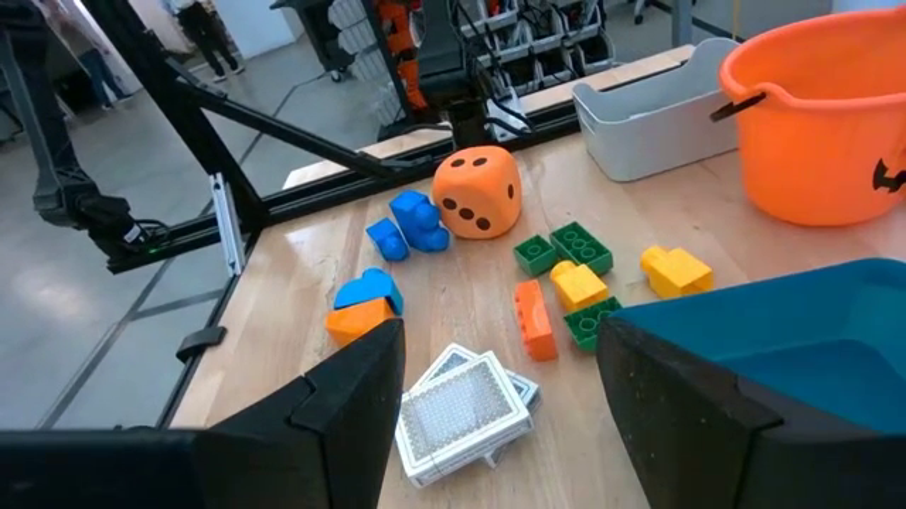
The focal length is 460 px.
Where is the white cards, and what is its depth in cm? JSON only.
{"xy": [460, 405], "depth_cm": 32.6}
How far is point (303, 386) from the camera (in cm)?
7.0
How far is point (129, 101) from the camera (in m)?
5.345
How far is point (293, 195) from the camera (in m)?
0.736
